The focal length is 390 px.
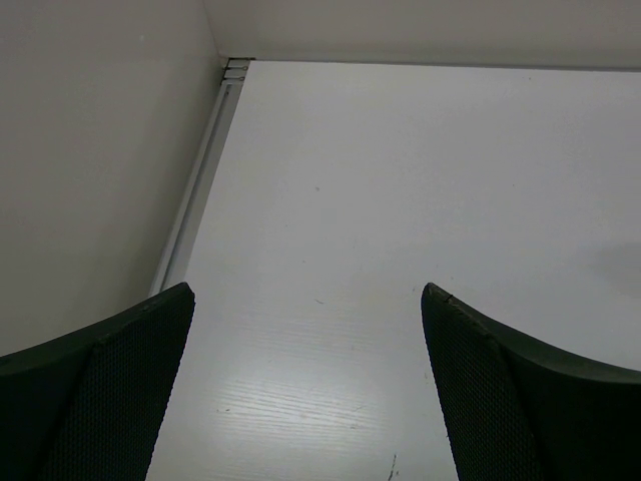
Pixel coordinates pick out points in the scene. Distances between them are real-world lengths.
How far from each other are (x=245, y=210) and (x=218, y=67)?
13.43 inches

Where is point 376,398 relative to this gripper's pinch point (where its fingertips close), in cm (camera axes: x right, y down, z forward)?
(6.5, 14.7, 26.7)

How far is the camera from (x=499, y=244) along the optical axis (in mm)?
500

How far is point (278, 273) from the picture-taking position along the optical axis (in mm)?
495

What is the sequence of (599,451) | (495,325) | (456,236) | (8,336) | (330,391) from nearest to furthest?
(599,451) → (495,325) → (8,336) → (330,391) → (456,236)

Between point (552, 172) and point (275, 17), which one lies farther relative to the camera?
point (275, 17)

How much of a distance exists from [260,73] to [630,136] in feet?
1.945

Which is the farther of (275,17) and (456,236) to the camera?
(275,17)

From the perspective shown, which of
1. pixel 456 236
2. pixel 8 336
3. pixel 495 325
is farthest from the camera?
pixel 456 236

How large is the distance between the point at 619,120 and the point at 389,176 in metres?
0.372

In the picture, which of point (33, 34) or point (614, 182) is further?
point (614, 182)

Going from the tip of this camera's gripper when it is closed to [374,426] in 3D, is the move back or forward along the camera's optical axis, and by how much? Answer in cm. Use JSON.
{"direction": "forward", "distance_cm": 25.4}

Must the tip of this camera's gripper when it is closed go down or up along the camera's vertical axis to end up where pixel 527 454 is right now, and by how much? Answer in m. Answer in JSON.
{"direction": "down", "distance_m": 0.023}

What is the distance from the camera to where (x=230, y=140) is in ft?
2.005

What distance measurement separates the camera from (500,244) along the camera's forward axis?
19.69 inches

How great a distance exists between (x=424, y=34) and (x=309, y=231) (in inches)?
16.22

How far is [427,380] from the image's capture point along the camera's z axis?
42.3 centimetres

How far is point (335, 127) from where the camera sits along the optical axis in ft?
2.016

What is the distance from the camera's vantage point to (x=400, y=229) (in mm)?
518

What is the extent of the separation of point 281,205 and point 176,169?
0.604 ft

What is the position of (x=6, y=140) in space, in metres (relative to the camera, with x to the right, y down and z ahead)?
(-0.255, -0.084, 0.316)

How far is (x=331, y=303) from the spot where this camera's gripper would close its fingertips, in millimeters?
328

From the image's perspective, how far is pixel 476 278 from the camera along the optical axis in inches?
18.83

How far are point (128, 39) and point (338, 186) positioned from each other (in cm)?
31.5

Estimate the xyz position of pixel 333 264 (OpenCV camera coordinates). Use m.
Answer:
(0.016, 0.025, 0.498)

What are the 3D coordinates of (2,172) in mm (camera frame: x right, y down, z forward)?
(-257, -58, 314)

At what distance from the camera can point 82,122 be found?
0.400 metres
